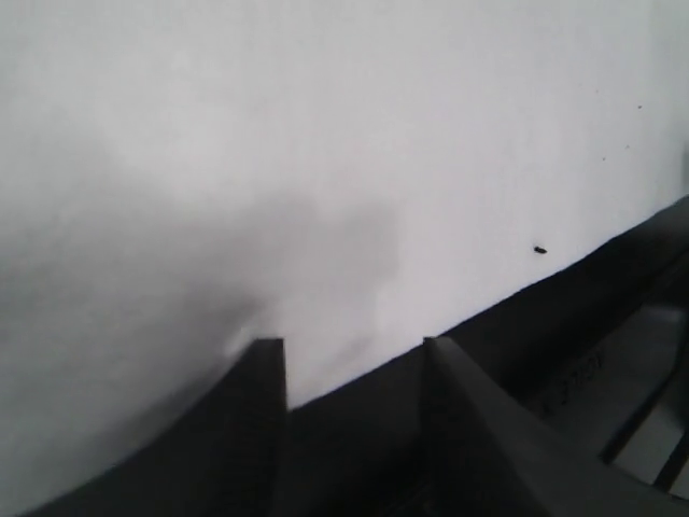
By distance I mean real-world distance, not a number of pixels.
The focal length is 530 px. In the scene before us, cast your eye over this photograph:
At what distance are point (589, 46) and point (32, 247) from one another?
0.18m

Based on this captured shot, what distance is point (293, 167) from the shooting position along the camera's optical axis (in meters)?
0.11

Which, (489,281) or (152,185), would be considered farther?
(489,281)

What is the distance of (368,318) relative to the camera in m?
0.13

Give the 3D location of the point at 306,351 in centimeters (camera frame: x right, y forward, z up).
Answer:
(-0.9, 11.8, -2.6)

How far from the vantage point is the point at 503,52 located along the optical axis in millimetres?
153

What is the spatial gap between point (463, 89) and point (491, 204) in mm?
36

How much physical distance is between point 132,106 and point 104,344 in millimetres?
39

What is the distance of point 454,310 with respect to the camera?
153 mm

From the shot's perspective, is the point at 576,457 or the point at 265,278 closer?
the point at 576,457

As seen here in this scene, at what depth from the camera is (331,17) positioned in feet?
0.36

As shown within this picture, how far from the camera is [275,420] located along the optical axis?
0.10m

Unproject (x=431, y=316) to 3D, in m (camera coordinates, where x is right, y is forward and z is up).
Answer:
(0.024, 0.146, -0.022)

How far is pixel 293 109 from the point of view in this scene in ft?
0.35

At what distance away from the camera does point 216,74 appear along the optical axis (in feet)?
0.31

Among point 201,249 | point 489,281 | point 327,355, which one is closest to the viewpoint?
point 201,249

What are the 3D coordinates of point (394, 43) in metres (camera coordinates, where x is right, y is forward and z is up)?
(0.011, 0.124, 0.045)

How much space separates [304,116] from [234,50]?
0.02m

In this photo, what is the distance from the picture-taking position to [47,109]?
78mm

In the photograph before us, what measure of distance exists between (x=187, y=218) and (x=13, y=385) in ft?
0.12

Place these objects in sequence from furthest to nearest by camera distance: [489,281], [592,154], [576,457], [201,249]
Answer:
1. [592,154]
2. [489,281]
3. [201,249]
4. [576,457]

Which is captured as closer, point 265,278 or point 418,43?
point 265,278

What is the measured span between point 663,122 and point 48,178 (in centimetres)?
25.4
